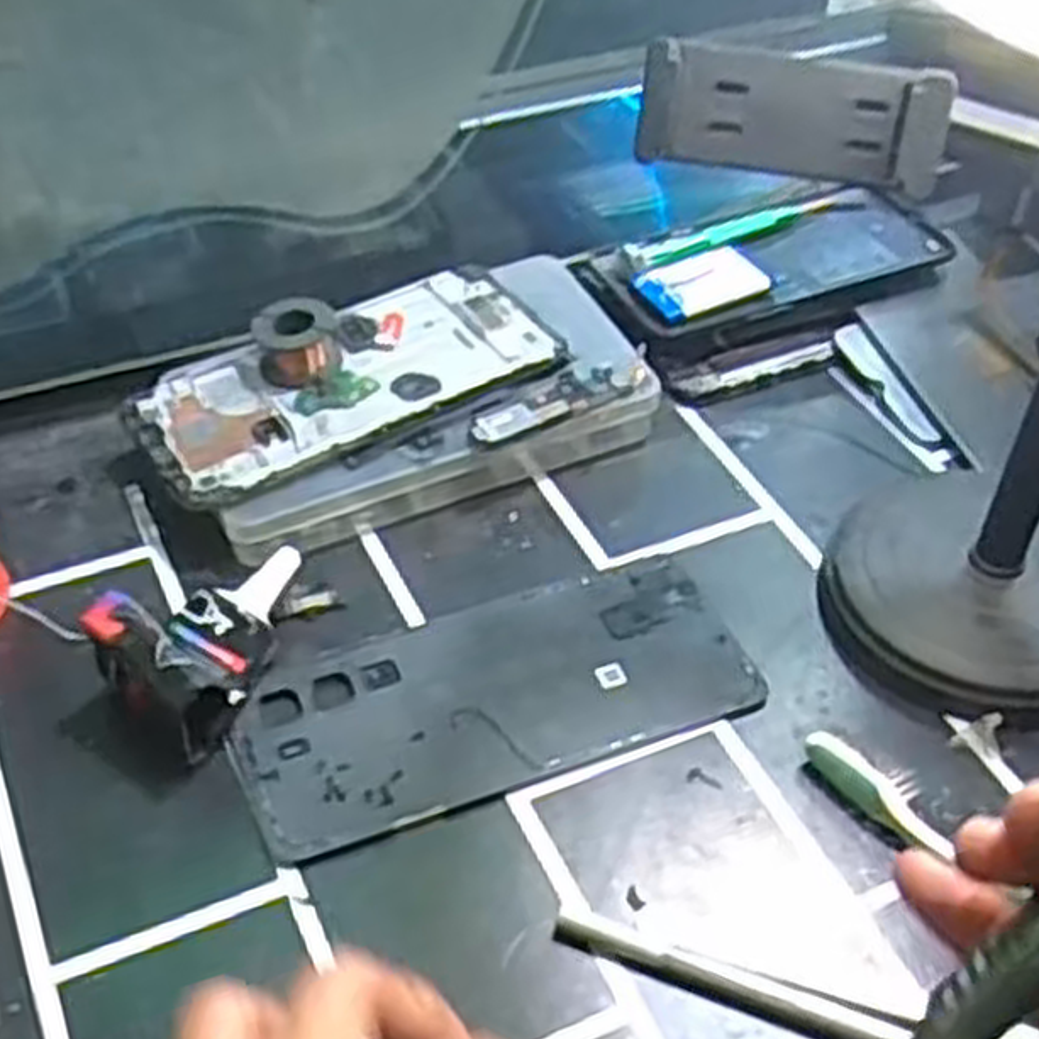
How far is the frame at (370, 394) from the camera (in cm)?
48.6
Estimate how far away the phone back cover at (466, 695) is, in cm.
41.8
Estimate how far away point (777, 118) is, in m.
0.32
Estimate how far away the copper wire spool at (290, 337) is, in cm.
48.2
